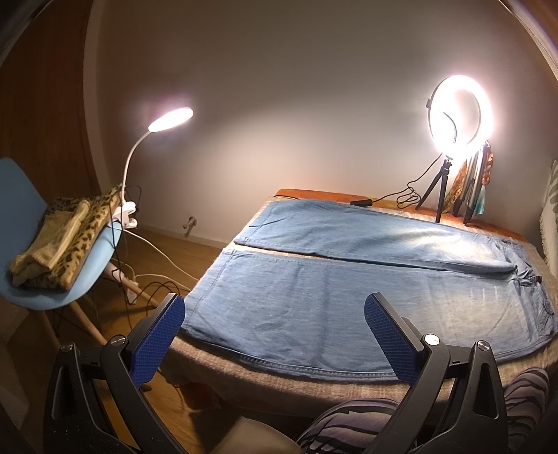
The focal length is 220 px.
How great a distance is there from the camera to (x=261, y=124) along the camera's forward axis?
25.92 inches

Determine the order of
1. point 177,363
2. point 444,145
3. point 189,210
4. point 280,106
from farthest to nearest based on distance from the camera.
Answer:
point 189,210 → point 280,106 → point 444,145 → point 177,363

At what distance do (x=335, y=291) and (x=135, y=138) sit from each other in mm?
1087

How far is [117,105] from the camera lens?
744 millimetres

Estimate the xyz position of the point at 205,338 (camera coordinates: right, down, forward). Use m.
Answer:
(-0.097, 0.150, 0.263)

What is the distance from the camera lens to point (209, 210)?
0.928 meters

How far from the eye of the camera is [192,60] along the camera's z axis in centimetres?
56.7

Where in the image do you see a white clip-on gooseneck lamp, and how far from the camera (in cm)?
(171, 120), 35.2 cm

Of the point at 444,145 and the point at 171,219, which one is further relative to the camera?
the point at 171,219

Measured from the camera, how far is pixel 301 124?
2.043ft

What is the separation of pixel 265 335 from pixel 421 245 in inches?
15.64

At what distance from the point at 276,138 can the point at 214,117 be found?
0.247 metres

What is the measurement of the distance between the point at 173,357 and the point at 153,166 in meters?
0.911

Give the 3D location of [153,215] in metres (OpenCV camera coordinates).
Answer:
(-0.687, -0.091, 1.071)

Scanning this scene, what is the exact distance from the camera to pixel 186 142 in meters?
0.770

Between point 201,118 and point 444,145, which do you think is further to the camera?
point 201,118

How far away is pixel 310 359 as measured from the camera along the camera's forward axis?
0.239m

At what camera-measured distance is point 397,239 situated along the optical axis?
1.454 feet
